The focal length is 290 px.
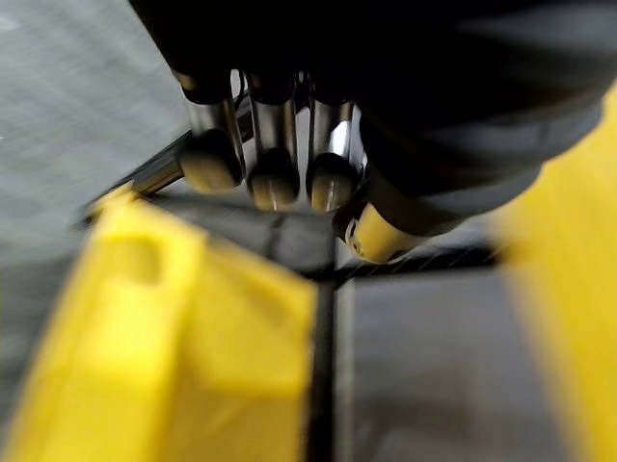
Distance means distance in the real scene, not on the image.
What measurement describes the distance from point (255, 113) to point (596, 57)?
0.095 metres

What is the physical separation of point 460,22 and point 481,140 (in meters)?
0.021

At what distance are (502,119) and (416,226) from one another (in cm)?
3.7

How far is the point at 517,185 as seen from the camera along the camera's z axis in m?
0.066

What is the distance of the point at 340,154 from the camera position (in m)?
0.104

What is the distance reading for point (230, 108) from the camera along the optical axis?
0.335 ft

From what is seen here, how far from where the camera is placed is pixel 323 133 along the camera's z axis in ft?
0.357

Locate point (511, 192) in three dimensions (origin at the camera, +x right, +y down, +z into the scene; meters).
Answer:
(0.045, -0.010, 0.068)

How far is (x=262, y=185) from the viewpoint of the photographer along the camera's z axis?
114mm

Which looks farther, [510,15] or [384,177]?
[384,177]

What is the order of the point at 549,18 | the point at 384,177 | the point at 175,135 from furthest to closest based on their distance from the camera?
the point at 175,135, the point at 384,177, the point at 549,18

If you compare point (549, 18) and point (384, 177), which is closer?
point (549, 18)

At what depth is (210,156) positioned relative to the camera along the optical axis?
101 millimetres

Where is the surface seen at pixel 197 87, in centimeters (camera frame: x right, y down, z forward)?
(-3.7, -4.5, 8.7)

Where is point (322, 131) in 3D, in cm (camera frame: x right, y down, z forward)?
(0.2, -4.0, 10.9)

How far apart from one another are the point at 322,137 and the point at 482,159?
6.4 centimetres

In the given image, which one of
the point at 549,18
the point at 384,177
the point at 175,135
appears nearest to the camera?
the point at 549,18

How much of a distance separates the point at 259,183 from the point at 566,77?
0.303 ft

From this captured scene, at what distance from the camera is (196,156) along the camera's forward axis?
0.101m

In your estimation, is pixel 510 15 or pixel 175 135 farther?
pixel 175 135

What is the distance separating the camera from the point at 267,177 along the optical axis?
0.113 metres

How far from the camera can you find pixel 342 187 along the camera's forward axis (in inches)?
4.07
